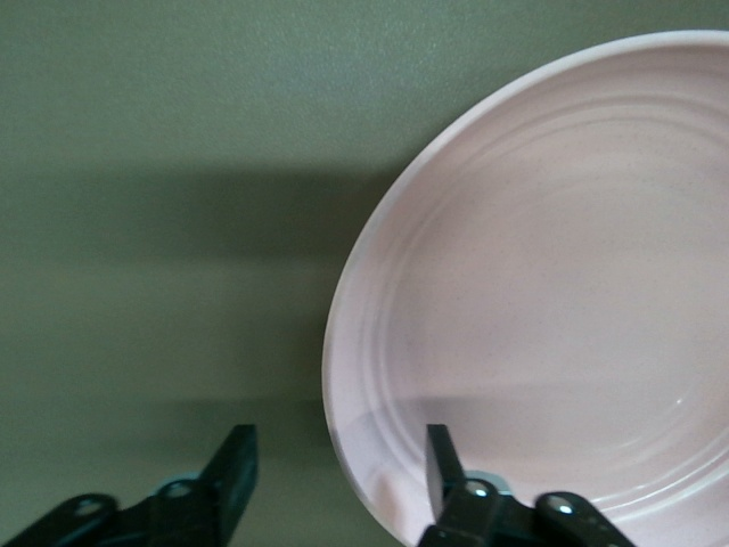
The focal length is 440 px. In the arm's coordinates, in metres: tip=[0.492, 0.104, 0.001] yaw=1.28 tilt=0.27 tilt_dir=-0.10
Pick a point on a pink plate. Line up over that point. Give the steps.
Pink plate: at (532, 296)
Where the gripper would land: (340, 445)
Gap right in the picture ≈ 0.069 m
Gap up in the picture ≈ 0.054 m
Picture right, in the arm's axes = (cos(yaw), sin(yaw)) = (cos(1.28), sin(1.28)) = (0.287, 0.958)
Picture up, in the arm's axes = (-sin(yaw), cos(yaw)) = (-0.958, 0.287)
Move = gap right × picture right + gap up × picture up = 0.069 × (0.287, 0.958) + 0.054 × (-0.958, 0.287) = (-0.032, 0.082) m
Target = tip + move = (0.492, 0.104) + (-0.032, 0.082) = (0.460, 0.186) m
Distance to move = √((-0.032)² + 0.082²) = 0.088 m
Already lined up (within 0.02 m)? 0.088 ≥ 0.02, so no
